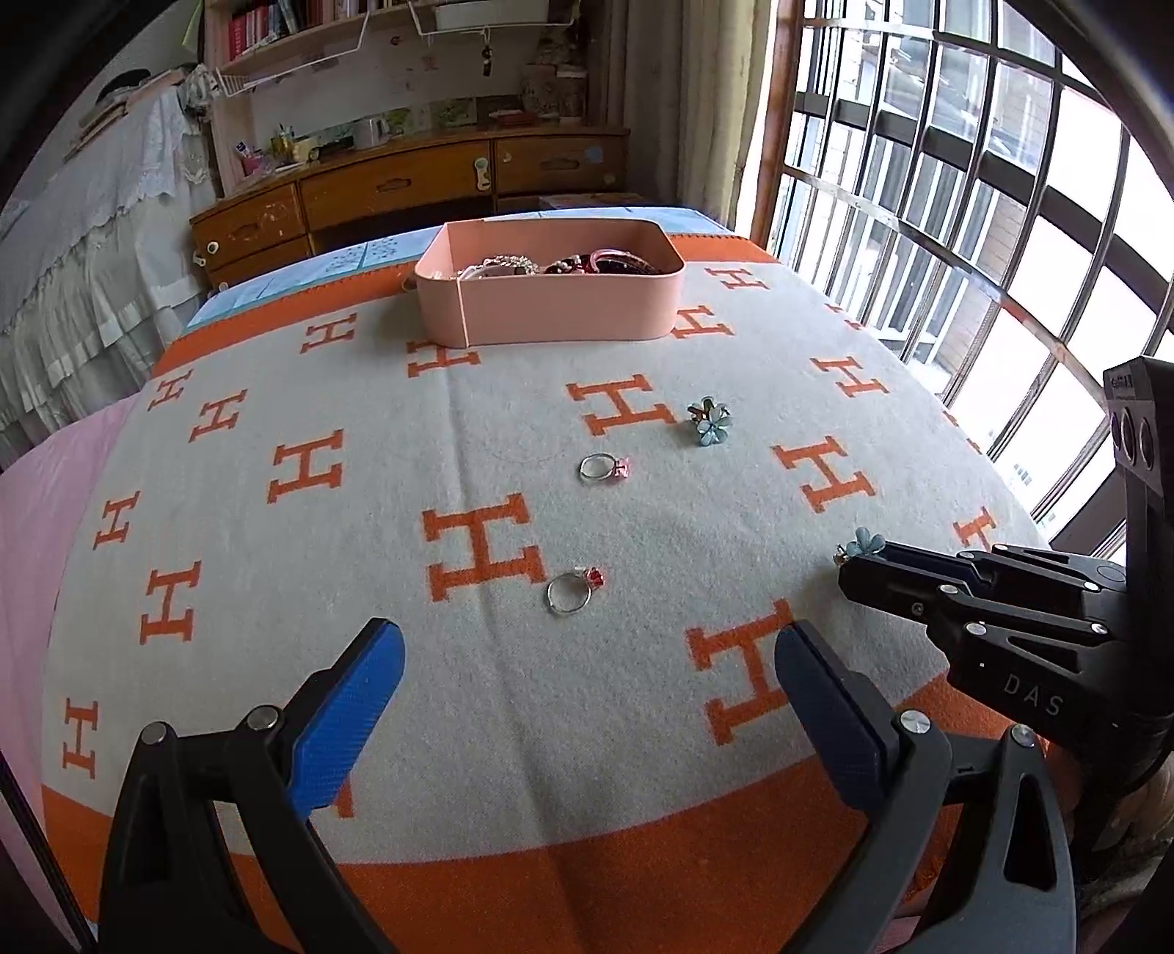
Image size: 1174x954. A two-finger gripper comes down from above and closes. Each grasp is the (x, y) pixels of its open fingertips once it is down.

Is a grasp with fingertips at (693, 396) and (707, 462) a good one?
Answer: Yes

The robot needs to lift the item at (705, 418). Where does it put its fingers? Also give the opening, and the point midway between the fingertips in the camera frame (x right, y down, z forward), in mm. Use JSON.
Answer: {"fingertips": [[696, 398], [727, 456]], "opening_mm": 44, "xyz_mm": [65, -36, 221]}

